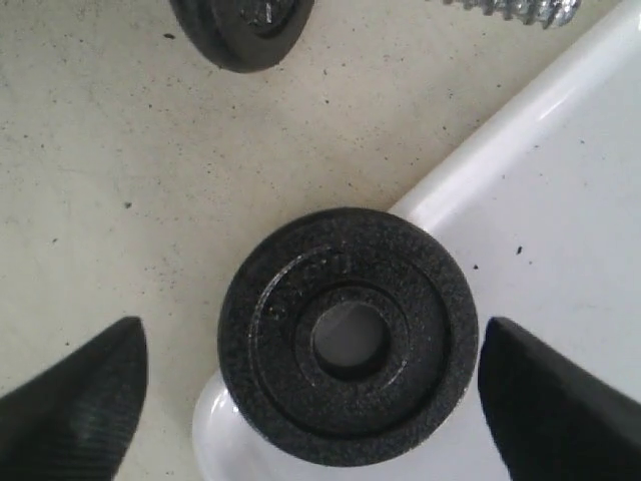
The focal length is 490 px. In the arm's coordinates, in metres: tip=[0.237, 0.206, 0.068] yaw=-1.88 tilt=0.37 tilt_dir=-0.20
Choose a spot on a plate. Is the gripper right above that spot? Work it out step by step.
Plate: at (348, 336)
Where the gripper would land: (320, 317)
Error right in the picture ≈ 0.011 m
Error up in the picture ≈ -0.010 m
Picture right, in the arm's axes = (cos(yaw), sin(yaw)) = (cos(-1.88), sin(-1.88)) = (-0.304, -0.953)
Picture up, in the arm's axes = (-sin(yaw), cos(yaw)) = (0.953, -0.304)
Move = error right × picture right + error up × picture up = 0.011 × (-0.304, -0.953) + (-0.010) × (0.953, -0.304) = (-0.013, -0.007) m
Target = tip + move = (0.237, 0.206) + (-0.013, -0.007) = (0.224, 0.199) m
Distance to move = √((-0.013)² + (-0.007)²) = 0.015 m
Lined up (within 0.02 m)? 0.015 < 0.02, so yes
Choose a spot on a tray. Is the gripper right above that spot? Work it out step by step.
Tray: at (601, 200)
Where the gripper would land: (320, 317)
Error right in the picture ≈ 0.103 m
Error up in the picture ≈ 0.041 m
Picture right, in the arm's axes = (cos(yaw), sin(yaw)) = (cos(-1.88), sin(-1.88)) = (-0.304, -0.953)
Picture up, in the arm's axes = (-sin(yaw), cos(yaw)) = (0.953, -0.304)
Move = error right × picture right + error up × picture up = 0.103 × (-0.304, -0.953) + 0.041 × (0.953, -0.304) = (0.008, -0.111) m
Target = tip + move = (0.237, 0.206) + (0.008, -0.111) = (0.245, 0.095) m
Distance to move = √(0.008² + (-0.111)²) = 0.111 m
Lined up (within 0.02 m)? 0.111 ≥ 0.02, so no
